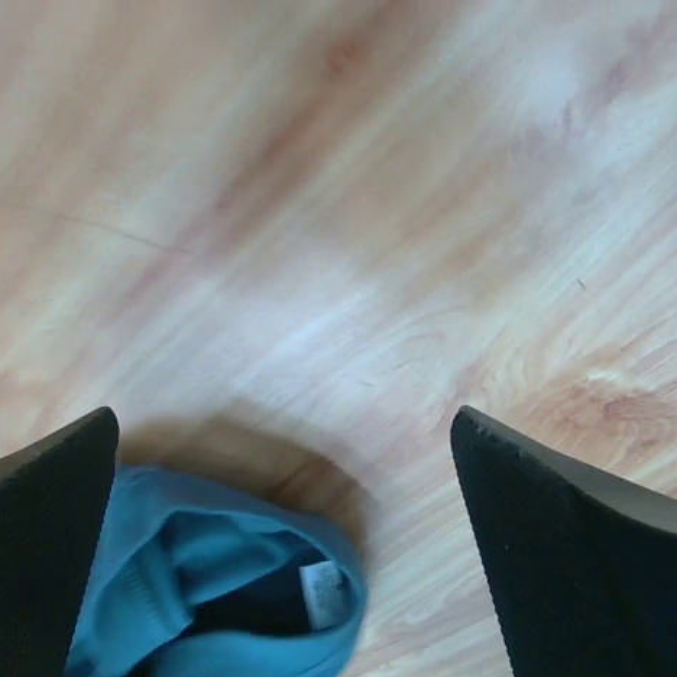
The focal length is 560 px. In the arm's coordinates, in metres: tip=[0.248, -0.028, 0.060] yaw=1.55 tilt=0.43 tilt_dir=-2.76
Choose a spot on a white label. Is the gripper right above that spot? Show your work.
White label: pixel (323, 585)
Going straight down, the gripper lands at: (312, 340)
Gap right in the picture ≈ 0.008 m
Gap up in the picture ≈ -0.102 m
Picture right, in the arm's axes = (cos(yaw), sin(yaw)) = (cos(1.55), sin(1.55)) = (0.021, 1.000)
Picture up, in the arm's axes = (-sin(yaw), cos(yaw)) = (-1.000, 0.021)
Move = gap right × picture right + gap up × picture up = 0.008 × (0.021, 1.000) + (-0.102) × (-1.000, 0.021) = (0.102, 0.006) m
Goal = tip + move = (0.248, -0.028) + (0.102, 0.006) = (0.350, -0.022) m
Length of the move = √(0.102² + 0.006²) = 0.102 m
Lined up (within 0.02 m)? 0.102 ≥ 0.02, so no
